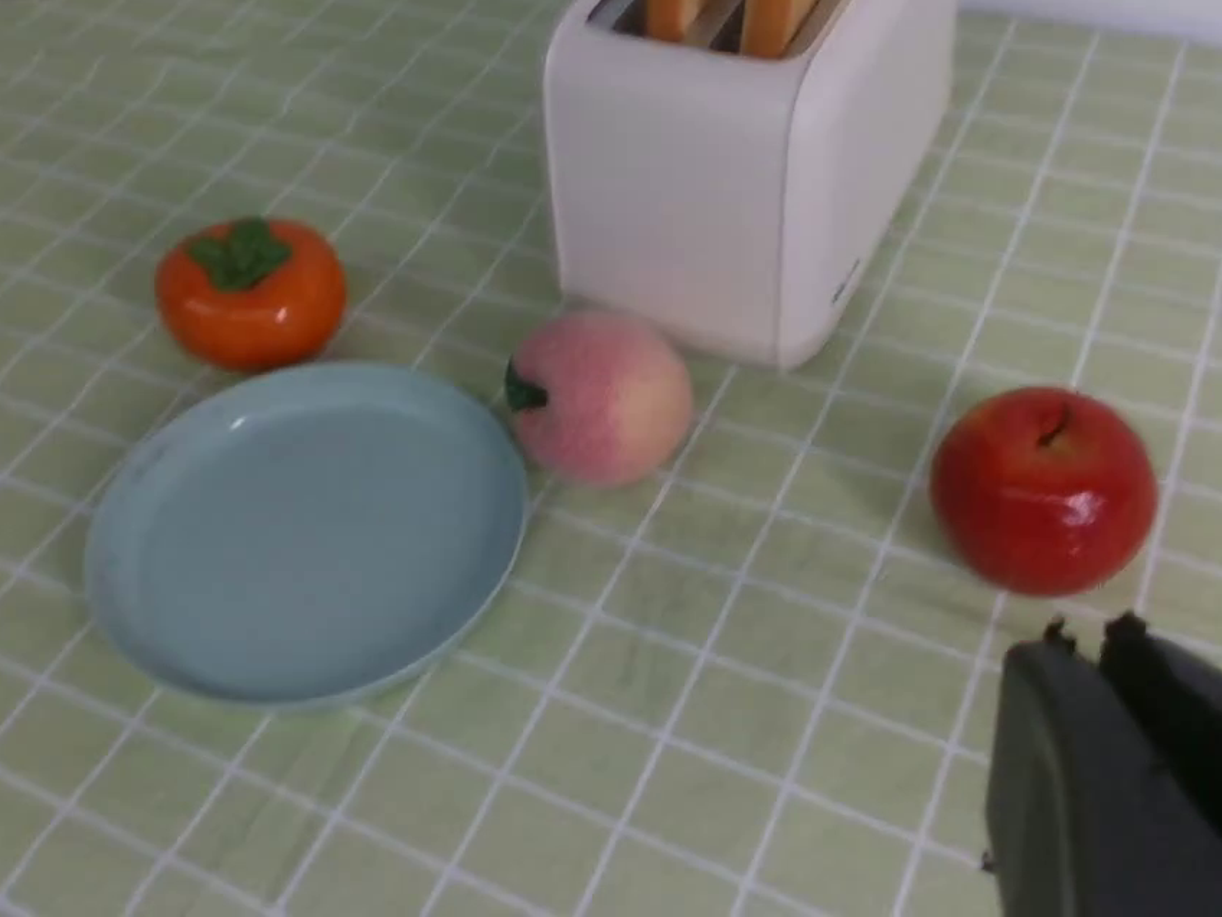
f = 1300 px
> Set down on a tray, which would leave more free space on it, the persimmon located at (248, 277) or the plate located at (311, 515)?
the persimmon
> Panning which way, left or right, would carry the plate located at (311, 515) out of view before it ever reaches the centre?
right
> If you kept only the pixel columns with index above width / 2, would the persimmon located at (248, 277) still be visible?
no
> The plate located at (311, 515) would linger in the frame longest under a pan in which direction, left or right?
left
> Would the plate located at (311, 515) slide through a gap that the persimmon located at (248, 277) only barely fits through?
no
